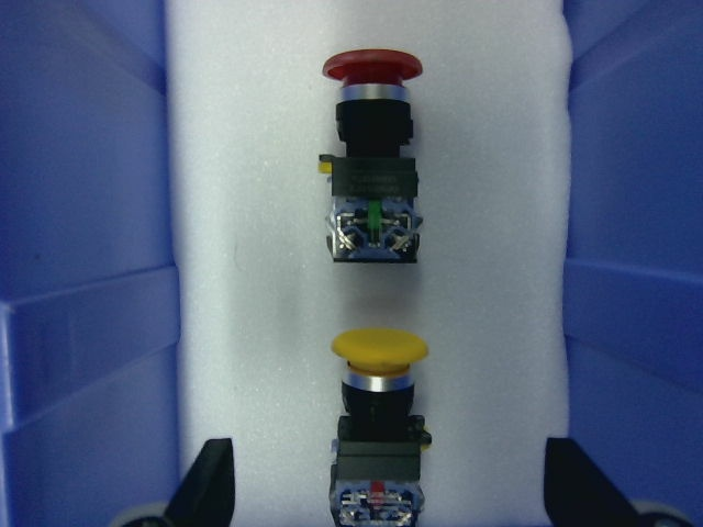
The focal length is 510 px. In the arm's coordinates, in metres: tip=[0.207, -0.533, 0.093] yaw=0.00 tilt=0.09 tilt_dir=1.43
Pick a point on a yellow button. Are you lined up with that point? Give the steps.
Yellow button: at (375, 350)
Where the gripper would land: (386, 413)
Error right in the image ~ -0.004 m
Error up in the image ~ 0.024 m
Image right, in the arm's axes = (cos(yaw), sin(yaw)) = (cos(0.00), sin(0.00)) = (1.000, 0.000)
Image up, in the arm's axes = (-sin(yaw), cos(yaw)) = (0.000, 1.000)
Move = error right * image right + error up * image up = -0.004 * (1.000, 0.000) + 0.024 * (0.000, 1.000) = (-0.004, 0.024) m
Goal = tip + move = (0.207, -0.533) + (-0.004, 0.024) = (0.203, -0.509) m
Length of the move = sqrt((-0.004)**2 + 0.024**2) = 0.024 m
Lined up (within 0.02 m)? 0.024 >= 0.02, so no
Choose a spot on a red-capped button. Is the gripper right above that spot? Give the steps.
Red-capped button: at (363, 66)
Where the gripper would land: (386, 413)
Error right in the image ~ -0.007 m
Error up in the image ~ 0.129 m
Image right, in the arm's axes = (cos(yaw), sin(yaw)) = (cos(0.00), sin(0.00)) = (1.000, 0.000)
Image up, in the arm's axes = (-sin(yaw), cos(yaw)) = (0.000, 1.000)
Move = error right * image right + error up * image up = -0.007 * (1.000, 0.000) + 0.129 * (0.000, 1.000) = (-0.007, 0.129) m
Goal = tip + move = (0.207, -0.533) + (-0.007, 0.129) = (0.200, -0.404) m
Length of the move = sqrt((-0.007)**2 + 0.129**2) = 0.129 m
Lined up (within 0.02 m)? 0.129 >= 0.02, so no
